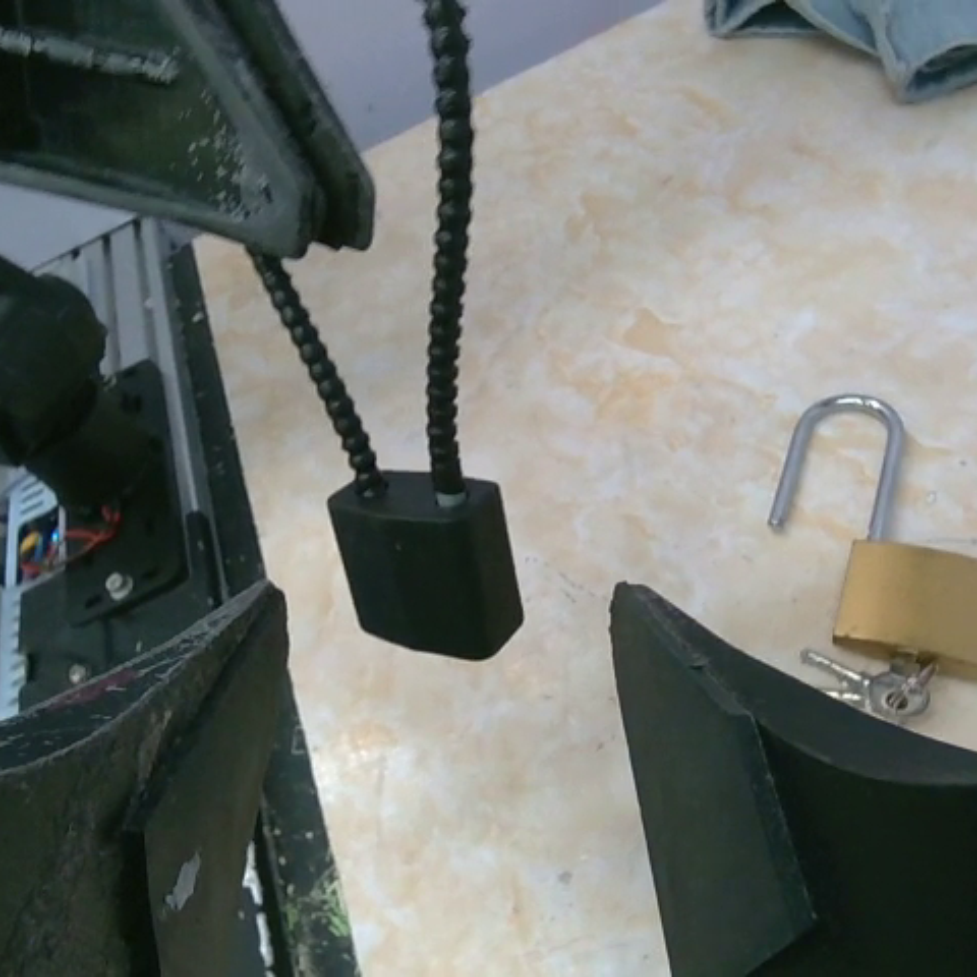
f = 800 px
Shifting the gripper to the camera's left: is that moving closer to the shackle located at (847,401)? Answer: No.
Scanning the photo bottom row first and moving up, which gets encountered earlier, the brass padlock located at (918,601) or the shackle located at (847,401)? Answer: The brass padlock.
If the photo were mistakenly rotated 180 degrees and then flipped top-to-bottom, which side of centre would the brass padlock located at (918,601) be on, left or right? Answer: Left.
